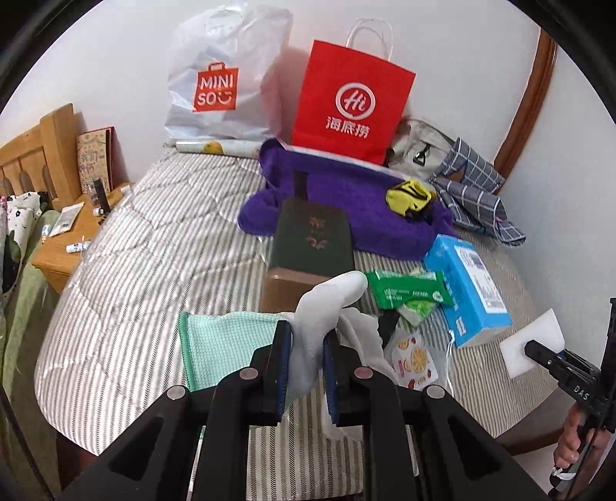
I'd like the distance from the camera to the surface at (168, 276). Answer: 9.1 in from the camera.
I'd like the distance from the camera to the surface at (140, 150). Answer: 20.8 in from the camera.
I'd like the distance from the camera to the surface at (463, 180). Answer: 19.2 in from the camera.
